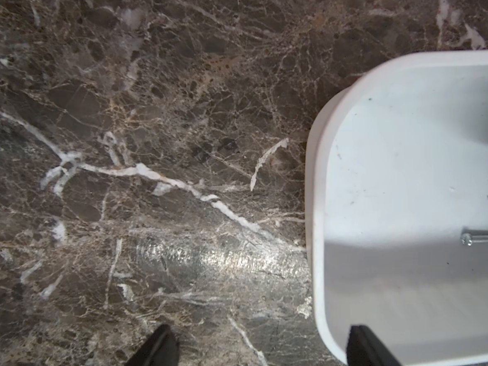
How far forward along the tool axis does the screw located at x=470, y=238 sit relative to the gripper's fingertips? 10.8 centimetres
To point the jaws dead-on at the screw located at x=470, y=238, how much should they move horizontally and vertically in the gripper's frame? 15.7 centimetres right, 4.3 centimetres down
